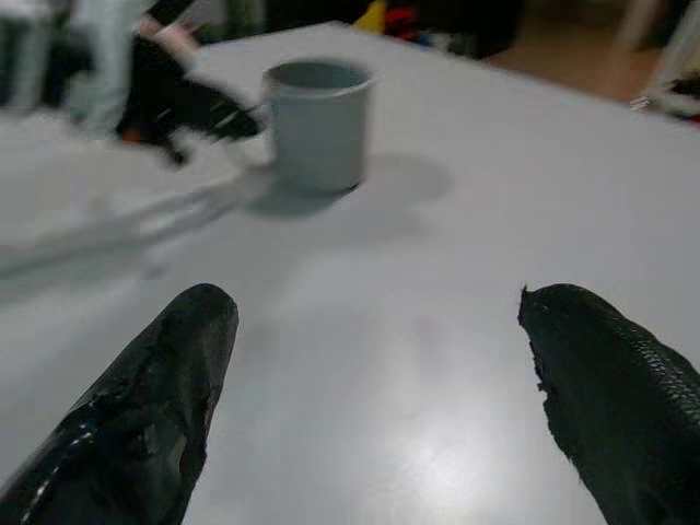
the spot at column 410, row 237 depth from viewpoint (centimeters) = 32.7
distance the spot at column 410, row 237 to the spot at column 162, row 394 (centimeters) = 27.4
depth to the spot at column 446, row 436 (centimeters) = 20.8
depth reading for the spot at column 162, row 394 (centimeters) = 6.6
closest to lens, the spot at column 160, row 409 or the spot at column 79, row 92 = spot at column 160, row 409
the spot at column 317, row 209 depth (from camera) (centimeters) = 35.3
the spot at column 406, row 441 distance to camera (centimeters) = 20.7
